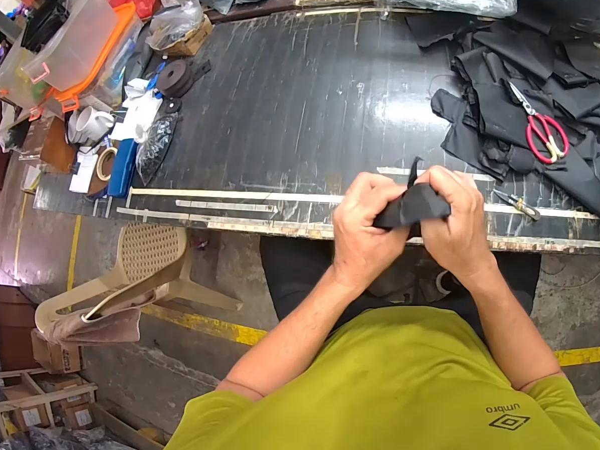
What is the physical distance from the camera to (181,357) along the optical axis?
1472 millimetres

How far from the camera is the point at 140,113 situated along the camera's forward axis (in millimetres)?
753

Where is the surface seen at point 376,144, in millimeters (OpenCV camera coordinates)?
(140, -152, 554)

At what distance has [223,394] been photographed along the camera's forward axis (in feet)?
1.07

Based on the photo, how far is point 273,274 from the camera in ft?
2.29

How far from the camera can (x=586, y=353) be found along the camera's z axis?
853mm

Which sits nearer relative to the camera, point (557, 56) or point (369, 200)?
point (369, 200)

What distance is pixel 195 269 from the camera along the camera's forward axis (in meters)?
1.53

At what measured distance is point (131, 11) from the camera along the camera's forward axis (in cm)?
65.2

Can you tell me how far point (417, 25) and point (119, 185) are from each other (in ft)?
2.73

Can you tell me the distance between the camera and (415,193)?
303 millimetres

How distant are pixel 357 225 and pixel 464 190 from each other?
0.12 metres

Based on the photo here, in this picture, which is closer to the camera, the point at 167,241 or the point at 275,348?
the point at 275,348

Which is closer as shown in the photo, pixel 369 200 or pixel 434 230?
pixel 434 230

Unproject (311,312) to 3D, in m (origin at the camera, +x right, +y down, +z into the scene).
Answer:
(0.013, 0.111, 0.381)

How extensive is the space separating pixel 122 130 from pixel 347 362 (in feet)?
2.72

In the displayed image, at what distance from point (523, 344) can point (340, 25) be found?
76.9 centimetres

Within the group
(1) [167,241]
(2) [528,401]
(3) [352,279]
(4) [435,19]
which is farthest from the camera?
(1) [167,241]

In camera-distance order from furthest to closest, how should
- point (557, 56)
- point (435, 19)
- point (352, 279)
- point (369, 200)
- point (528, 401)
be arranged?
point (435, 19), point (557, 56), point (352, 279), point (369, 200), point (528, 401)

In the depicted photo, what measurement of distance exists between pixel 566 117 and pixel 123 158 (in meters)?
1.03

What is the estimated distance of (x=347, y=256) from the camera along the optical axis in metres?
0.35

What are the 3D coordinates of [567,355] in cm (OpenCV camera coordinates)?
(115.1, 60.7, 88.3)

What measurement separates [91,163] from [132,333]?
0.52m
